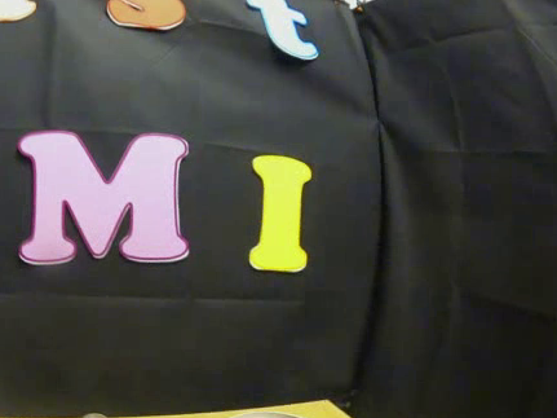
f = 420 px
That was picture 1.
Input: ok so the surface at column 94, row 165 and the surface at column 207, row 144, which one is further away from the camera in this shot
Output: the surface at column 207, row 144
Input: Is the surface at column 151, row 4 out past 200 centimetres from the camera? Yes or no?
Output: no
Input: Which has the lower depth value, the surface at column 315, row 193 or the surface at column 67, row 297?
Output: the surface at column 67, row 297
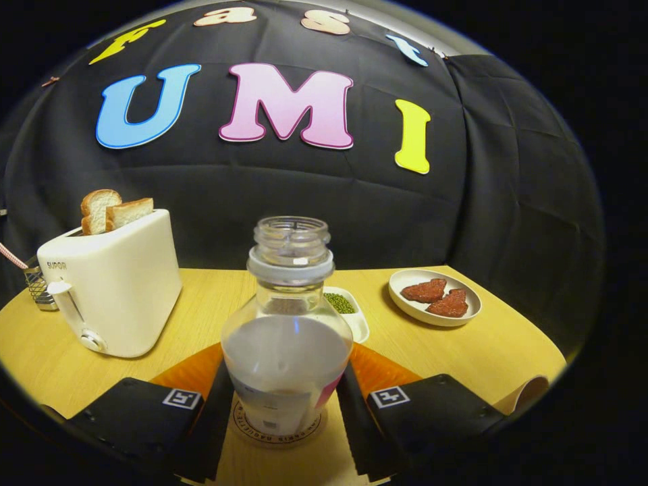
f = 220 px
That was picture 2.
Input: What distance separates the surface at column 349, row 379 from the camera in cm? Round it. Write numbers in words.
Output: nine centimetres
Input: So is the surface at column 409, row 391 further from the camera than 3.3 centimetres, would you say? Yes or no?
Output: yes
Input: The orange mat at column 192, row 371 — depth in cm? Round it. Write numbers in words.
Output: eight centimetres
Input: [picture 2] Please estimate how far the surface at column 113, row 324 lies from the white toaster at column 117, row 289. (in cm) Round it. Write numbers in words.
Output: four centimetres
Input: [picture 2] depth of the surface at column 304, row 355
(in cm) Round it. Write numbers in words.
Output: eight centimetres
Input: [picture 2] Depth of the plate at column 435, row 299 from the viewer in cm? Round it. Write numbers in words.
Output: thirty-eight centimetres
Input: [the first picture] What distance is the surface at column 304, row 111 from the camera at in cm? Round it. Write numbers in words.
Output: one hundred fifteen centimetres
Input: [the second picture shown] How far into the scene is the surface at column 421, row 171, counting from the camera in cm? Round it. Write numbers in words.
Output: sixty-eight centimetres
